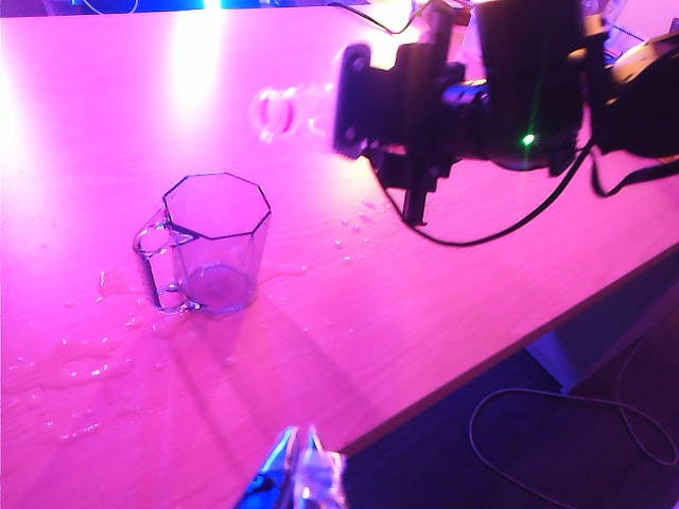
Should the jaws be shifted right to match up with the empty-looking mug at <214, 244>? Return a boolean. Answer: false
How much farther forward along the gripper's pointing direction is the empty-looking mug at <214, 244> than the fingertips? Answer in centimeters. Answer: 25
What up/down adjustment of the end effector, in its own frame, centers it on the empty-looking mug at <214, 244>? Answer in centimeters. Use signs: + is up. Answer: -9
